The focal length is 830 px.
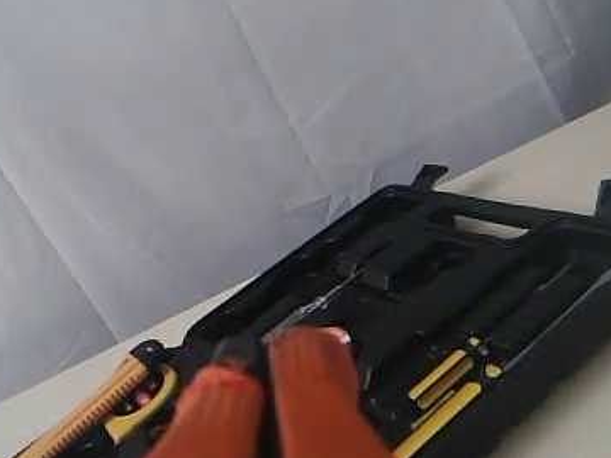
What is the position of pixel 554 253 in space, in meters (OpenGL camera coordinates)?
(0.146, -0.014, -0.501)

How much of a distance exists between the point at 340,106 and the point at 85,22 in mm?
222

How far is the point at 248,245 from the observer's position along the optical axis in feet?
2.48

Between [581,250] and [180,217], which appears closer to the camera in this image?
[581,250]

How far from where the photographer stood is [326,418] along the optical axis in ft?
0.31

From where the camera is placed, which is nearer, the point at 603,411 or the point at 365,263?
the point at 603,411

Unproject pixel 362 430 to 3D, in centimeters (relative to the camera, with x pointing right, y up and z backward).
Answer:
(0.6, -2.2, -9.3)

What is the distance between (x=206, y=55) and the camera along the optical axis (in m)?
0.68

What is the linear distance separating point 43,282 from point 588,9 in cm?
52.9

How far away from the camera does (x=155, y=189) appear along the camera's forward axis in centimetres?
72.3

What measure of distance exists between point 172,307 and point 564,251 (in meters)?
0.39

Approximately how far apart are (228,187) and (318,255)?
0.15 metres

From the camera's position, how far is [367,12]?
0.69 m

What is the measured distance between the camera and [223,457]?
0.09 m

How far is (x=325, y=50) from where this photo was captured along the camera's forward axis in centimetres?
69.2

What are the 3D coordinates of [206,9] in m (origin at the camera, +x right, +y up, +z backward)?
(-0.080, 0.177, -0.662)

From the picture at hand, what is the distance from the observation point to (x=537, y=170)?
643 millimetres

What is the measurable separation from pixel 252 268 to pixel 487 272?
1.014 feet

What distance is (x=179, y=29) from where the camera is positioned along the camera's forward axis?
666mm

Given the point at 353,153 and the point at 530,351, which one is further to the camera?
the point at 353,153

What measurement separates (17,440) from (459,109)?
446 mm
